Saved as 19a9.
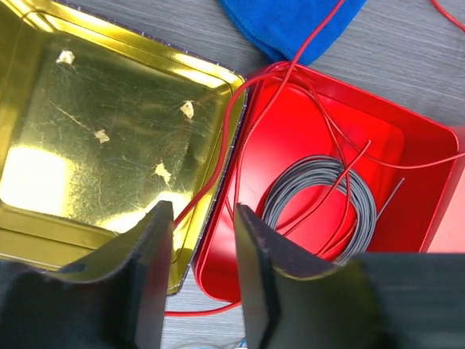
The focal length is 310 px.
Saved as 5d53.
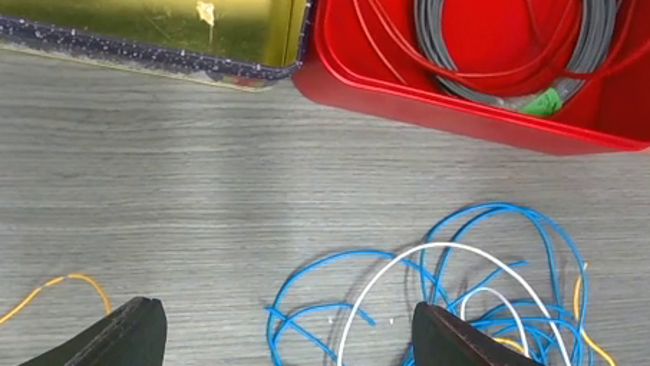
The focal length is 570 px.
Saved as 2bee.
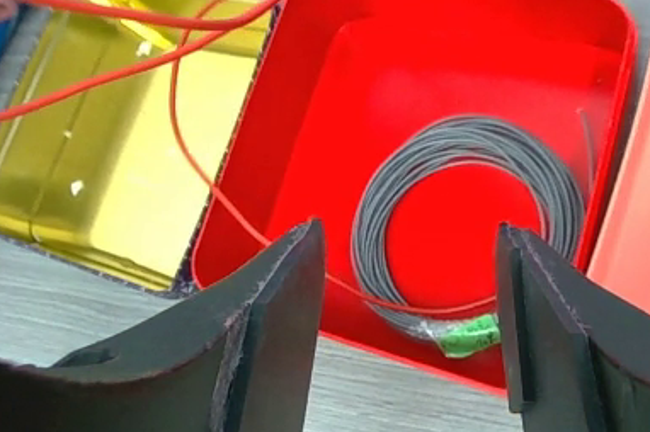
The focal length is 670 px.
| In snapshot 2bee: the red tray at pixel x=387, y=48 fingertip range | 26.1 cm |
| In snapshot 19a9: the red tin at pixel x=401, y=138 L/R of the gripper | Right |
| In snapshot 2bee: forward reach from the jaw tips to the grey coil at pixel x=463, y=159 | 15.1 cm |
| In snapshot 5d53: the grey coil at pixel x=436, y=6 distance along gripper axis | 19.0 cm |
